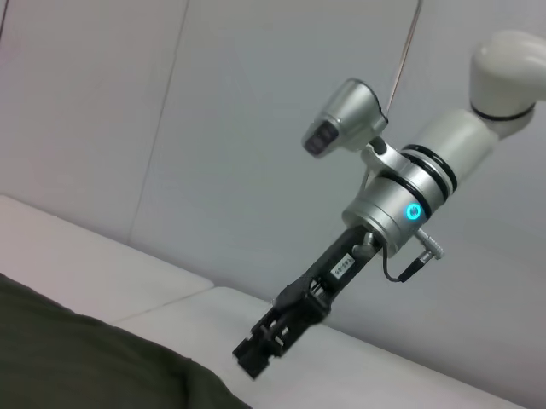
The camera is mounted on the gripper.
Q1. Given pixel x=215, y=245 and pixel x=422, y=123, return the one closer to the camera.
A1. pixel x=422, y=123

Q2. Give the depth of pixel x=532, y=279 relative to the camera. Use centimeters.
A2. 69.4

Q3. Find the depth of pixel x=497, y=221. Use centimeters.
A3. 70.7

Q4. Answer this for the image: pixel x=507, y=267 closer to the camera than pixel x=191, y=39? Reply YES or NO.
A4. YES

Q5. Guess how far pixel x=429, y=89 is from the lens. Use centimeters.
A5. 73.2

Q6. What's the as-the-crow-flies distance from pixel x=422, y=123 to pixel x=507, y=267, in centimeters?
A6. 22.6

